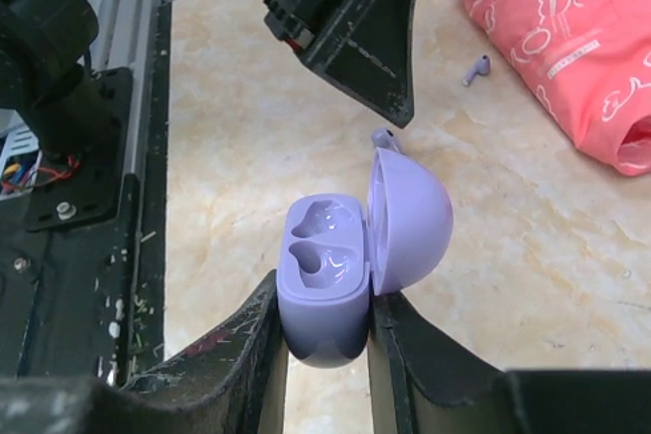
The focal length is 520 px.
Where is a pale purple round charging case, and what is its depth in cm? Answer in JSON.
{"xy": [340, 254], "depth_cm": 12.0}
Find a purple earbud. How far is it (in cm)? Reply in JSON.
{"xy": [482, 67], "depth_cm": 44.8}
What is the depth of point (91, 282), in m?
0.366
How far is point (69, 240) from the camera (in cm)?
39.3
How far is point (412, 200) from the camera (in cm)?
11.0
